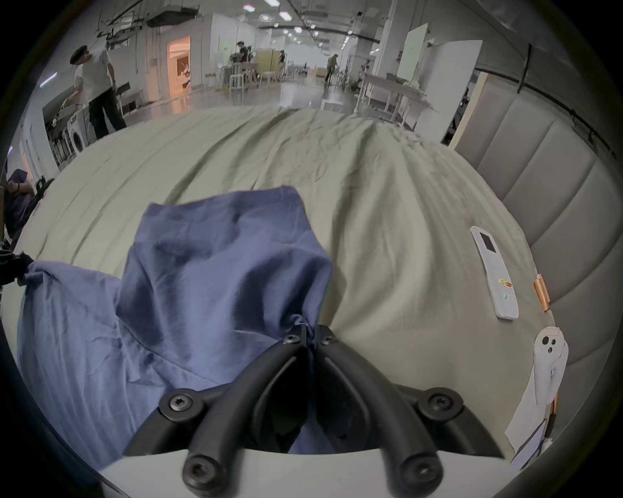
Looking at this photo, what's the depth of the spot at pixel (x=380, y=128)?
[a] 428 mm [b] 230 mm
[a]
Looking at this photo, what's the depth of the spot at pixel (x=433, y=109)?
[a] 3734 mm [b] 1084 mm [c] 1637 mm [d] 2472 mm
[c]
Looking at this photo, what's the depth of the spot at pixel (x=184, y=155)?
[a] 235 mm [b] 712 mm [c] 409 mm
[a]
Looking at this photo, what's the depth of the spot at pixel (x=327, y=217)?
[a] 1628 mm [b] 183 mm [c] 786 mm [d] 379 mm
[b]
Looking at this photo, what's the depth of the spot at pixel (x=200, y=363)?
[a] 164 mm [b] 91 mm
[b]
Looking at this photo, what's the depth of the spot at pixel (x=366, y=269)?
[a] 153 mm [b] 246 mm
[a]
